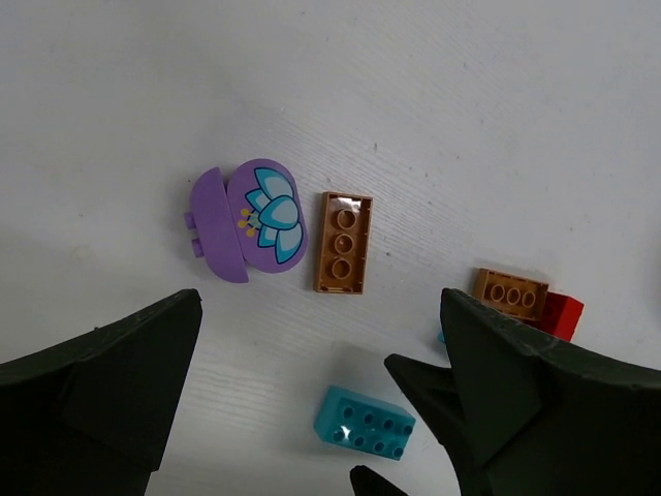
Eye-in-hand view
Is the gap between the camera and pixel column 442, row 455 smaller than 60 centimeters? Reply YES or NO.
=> YES
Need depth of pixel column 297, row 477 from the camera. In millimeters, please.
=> Pixel column 297, row 477 sits about 275 millimeters away.
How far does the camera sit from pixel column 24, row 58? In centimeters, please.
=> Pixel column 24, row 58 sits about 20.1 centimeters away.
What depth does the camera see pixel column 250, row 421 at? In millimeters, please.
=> It's 260 millimeters away.
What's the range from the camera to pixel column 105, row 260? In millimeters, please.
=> Looks like 222 millimeters.
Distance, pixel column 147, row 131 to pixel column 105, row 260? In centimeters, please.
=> Best guess: 7.5 centimeters.
